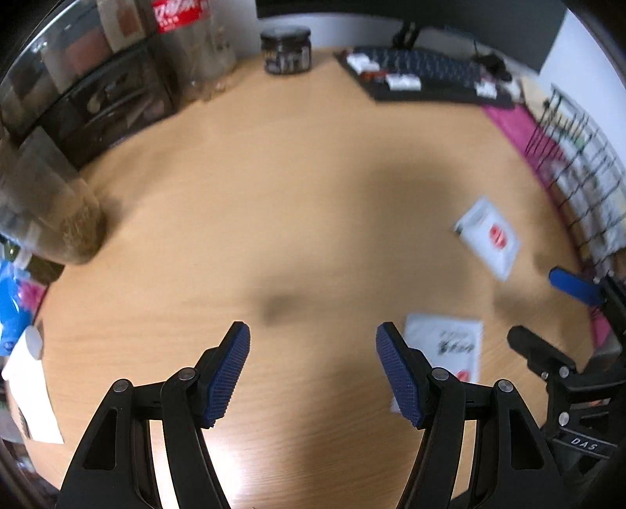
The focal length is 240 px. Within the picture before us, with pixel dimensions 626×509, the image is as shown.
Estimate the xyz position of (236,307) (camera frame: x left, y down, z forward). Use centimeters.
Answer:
(4.7, 2.8, 14.6)

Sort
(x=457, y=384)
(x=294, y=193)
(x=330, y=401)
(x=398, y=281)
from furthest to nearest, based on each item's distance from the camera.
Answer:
(x=294, y=193) → (x=398, y=281) → (x=330, y=401) → (x=457, y=384)

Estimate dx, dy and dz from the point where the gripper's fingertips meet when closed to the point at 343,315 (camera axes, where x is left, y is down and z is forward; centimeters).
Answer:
(-2.0, -0.2, 1.4)

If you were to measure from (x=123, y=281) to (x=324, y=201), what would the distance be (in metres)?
0.17

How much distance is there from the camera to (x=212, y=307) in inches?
5.73

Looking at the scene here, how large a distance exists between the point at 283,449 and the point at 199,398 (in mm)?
88

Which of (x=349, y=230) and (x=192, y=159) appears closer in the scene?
(x=349, y=230)

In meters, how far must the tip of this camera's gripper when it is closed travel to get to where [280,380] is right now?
0.04

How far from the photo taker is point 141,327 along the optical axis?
0.456 feet

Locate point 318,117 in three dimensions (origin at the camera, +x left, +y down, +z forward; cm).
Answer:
(-0.7, -14.5, 21.0)

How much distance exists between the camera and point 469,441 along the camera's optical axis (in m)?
0.11

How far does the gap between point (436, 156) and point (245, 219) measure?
18.4 centimetres

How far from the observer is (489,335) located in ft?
0.45

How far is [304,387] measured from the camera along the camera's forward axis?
129 mm

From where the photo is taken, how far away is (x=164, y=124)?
218 millimetres

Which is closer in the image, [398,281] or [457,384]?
[457,384]

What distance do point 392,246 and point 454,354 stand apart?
87 millimetres

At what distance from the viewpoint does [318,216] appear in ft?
0.55

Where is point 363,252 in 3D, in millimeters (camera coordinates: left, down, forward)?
(-34, -7, 159)

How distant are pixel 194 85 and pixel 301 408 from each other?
1.114ft

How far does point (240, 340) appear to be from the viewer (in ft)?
0.34

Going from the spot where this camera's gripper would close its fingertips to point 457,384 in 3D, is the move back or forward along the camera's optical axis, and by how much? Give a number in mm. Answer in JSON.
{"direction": "back", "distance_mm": 66}

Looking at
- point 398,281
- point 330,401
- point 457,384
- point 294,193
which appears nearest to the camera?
point 457,384

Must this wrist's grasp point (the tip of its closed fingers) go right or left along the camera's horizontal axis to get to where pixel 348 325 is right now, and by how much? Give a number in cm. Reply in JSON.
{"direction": "right", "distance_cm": 2.2}

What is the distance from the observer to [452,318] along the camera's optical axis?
142 millimetres

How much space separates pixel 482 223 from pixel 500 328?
0.290ft
